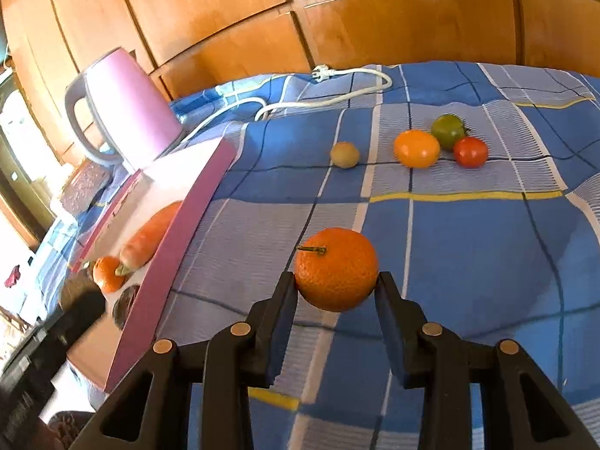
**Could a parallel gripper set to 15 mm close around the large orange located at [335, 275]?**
no

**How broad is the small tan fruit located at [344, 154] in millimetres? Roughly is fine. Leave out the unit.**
27

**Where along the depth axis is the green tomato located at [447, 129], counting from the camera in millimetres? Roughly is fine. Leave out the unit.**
214

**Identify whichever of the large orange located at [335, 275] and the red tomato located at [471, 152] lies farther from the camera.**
red tomato

